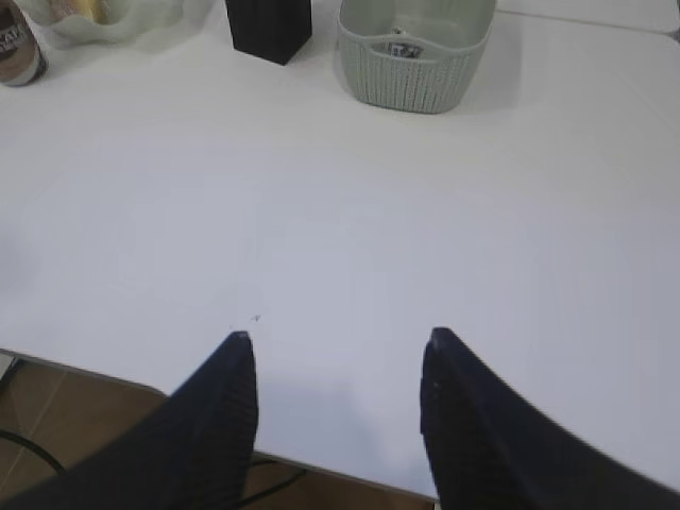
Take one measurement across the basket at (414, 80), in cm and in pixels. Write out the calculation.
Real span ≈ 13.6 cm
Opposite edges: (341, 56), (480, 56)
Span in pixels = 480 − 341 = 139 px
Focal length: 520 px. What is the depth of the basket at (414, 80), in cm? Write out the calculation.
Depth = focal length × real span ÷ span in pixels = 520 × 13.6 ÷ 139 = 50.9 cm
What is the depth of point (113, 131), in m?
0.55
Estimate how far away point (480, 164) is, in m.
0.52
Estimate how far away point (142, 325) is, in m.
0.42
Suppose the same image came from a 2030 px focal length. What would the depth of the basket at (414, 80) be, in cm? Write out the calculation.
Depth = focal length × real span ÷ span in pixels = 2030 × 13.6 ÷ 139 = 198.6 cm
